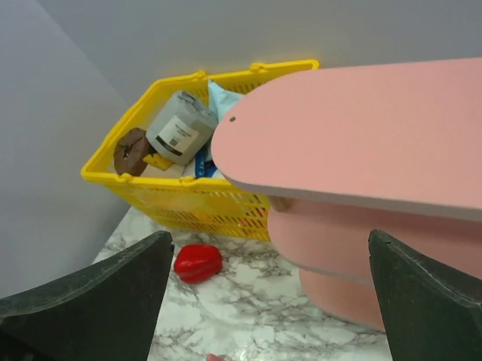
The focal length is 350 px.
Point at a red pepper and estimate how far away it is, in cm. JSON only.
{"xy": [199, 261], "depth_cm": 69.1}
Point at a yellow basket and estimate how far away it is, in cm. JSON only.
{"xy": [203, 204], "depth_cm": 64.7}
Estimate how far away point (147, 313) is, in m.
0.121
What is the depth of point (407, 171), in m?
0.276
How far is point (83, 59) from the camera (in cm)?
86.7
